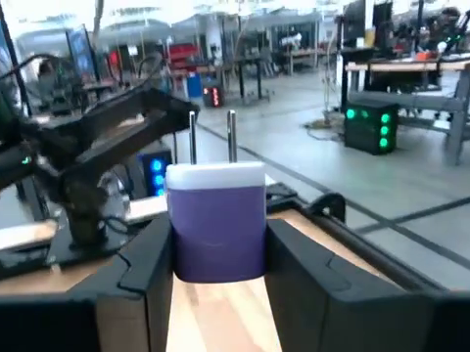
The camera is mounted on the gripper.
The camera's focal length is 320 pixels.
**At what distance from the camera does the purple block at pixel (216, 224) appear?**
Somewhere near 9.0 centimeters.

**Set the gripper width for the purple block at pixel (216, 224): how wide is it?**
I'd say 2.7 centimeters.

